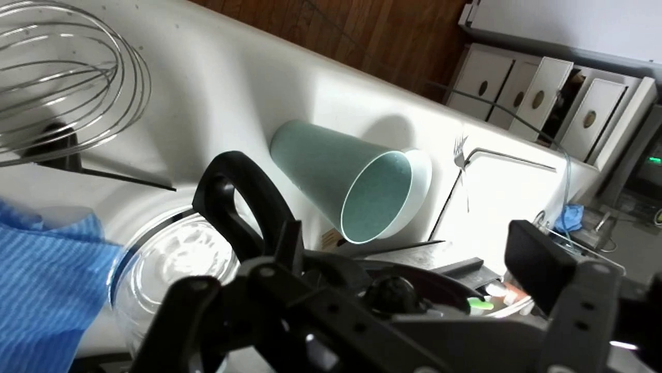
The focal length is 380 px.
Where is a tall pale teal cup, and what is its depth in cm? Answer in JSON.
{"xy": [350, 174], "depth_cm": 29.9}
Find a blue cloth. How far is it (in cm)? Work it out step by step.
Pixel: (573, 210)
Endpoints: (567, 231), (570, 204)
Apparent size = √((570 - 567)² + (231 - 204)²) = 27 px
Physical size ≈ 10.4 cm
Distance = focal length × physical size / apparent size = 380 × 10.4 / 27 = 146.4 cm
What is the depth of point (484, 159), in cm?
73.5
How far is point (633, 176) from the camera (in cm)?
175.0
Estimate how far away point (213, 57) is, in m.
0.309
